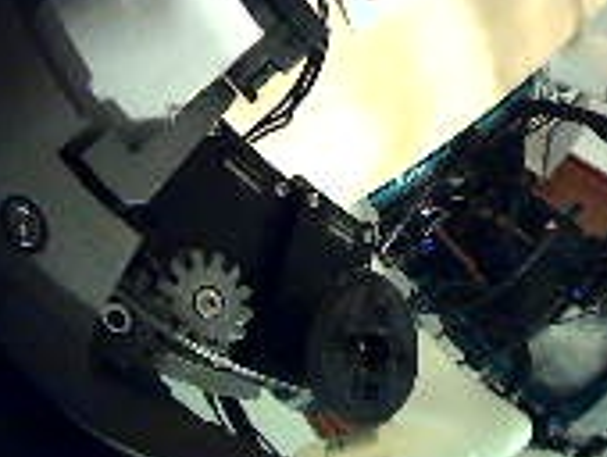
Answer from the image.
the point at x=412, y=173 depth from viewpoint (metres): 0.344
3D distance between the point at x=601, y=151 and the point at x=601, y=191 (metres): 0.228
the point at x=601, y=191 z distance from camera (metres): 0.996
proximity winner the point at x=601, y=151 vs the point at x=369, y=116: point at x=369, y=116
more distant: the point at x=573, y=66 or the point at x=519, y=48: point at x=573, y=66
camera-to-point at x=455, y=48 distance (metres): 0.158
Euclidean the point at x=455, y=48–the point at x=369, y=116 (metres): 0.092
